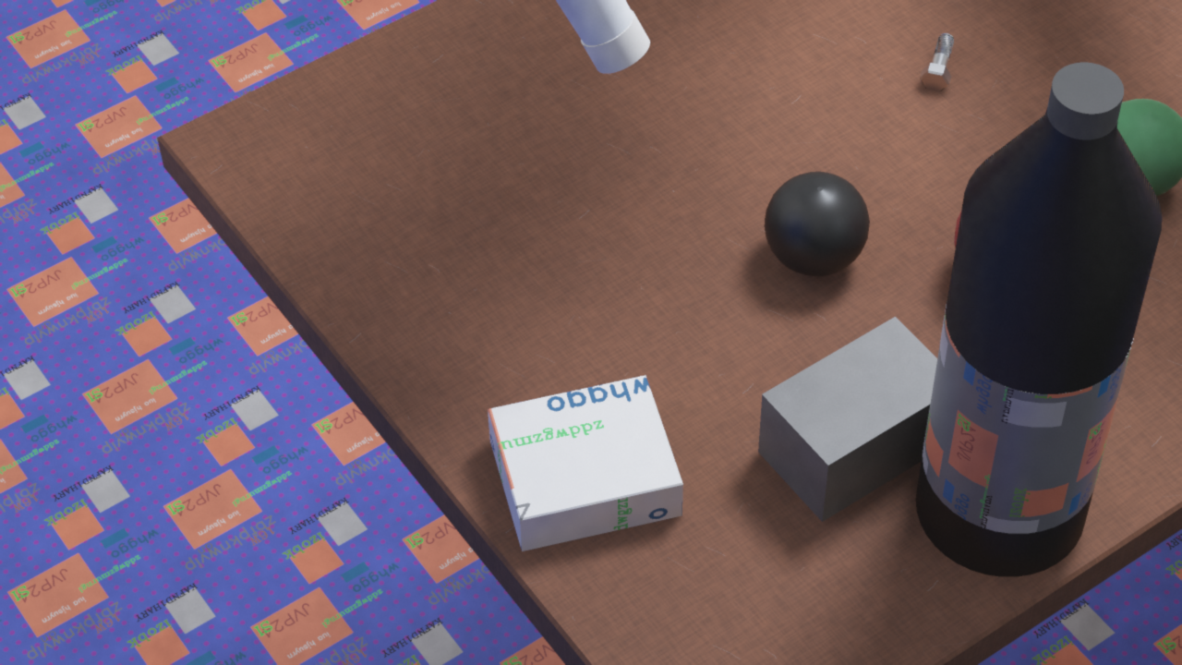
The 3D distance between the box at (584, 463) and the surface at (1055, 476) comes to 24 cm.
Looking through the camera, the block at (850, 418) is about 124 cm away.
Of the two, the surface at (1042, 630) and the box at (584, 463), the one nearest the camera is the box at (584, 463).
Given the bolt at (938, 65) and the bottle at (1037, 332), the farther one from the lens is the bolt.
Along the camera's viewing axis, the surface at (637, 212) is 140 cm out.
